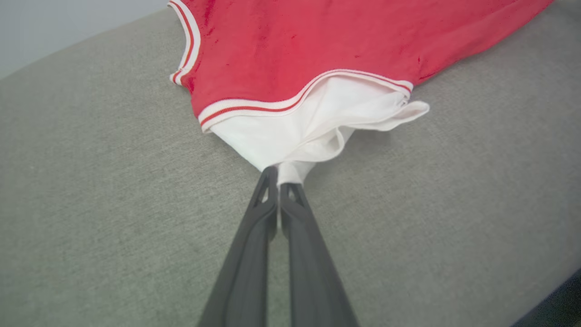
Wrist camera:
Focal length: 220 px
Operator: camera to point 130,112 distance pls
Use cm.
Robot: ~20.3 centimetres.
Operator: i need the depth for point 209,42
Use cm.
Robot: ~21.7 centimetres.
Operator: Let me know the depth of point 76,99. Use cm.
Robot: ~22.7 centimetres.
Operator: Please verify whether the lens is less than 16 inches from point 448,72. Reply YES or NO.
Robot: YES.
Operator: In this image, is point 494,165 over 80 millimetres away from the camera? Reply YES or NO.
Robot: YES.
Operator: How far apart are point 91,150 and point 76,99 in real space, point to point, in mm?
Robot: ~88 millimetres.
